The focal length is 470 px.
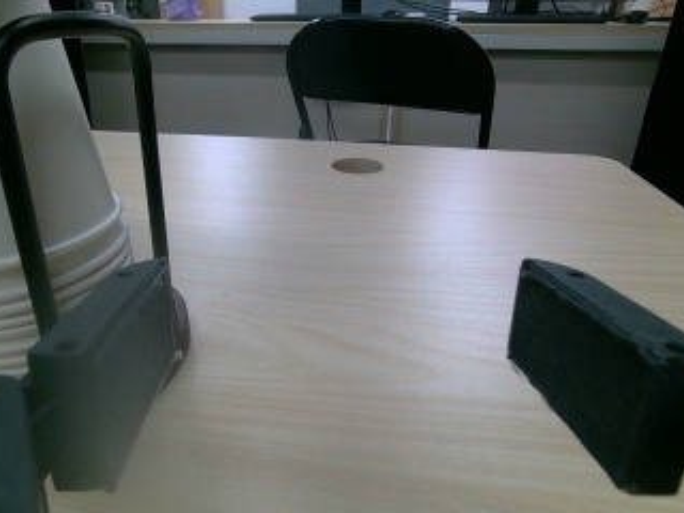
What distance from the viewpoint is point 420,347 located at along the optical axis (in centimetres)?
21.3

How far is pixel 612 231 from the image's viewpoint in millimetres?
331

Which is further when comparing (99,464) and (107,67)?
(107,67)

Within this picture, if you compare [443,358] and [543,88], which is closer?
[443,358]

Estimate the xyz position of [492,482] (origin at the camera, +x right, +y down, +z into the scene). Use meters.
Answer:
(0.048, 0.073, 0.154)

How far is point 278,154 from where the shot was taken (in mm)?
465

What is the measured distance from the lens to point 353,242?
0.992 feet

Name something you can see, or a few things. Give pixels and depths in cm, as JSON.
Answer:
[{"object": "nested cup rims", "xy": [9, 289], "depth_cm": 13.6}]

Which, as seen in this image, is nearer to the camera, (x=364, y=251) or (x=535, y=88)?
(x=364, y=251)

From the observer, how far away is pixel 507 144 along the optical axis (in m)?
1.521

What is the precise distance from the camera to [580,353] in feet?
0.255

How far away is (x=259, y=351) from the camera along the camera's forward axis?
0.670 feet

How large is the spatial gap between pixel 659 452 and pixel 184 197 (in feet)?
1.123

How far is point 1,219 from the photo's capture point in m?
0.129

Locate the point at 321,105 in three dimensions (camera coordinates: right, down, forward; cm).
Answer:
(-7.2, -51.3, 157.9)

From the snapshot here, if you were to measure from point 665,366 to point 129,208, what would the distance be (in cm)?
34.2

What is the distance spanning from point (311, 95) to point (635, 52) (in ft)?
3.069

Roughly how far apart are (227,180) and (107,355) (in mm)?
346
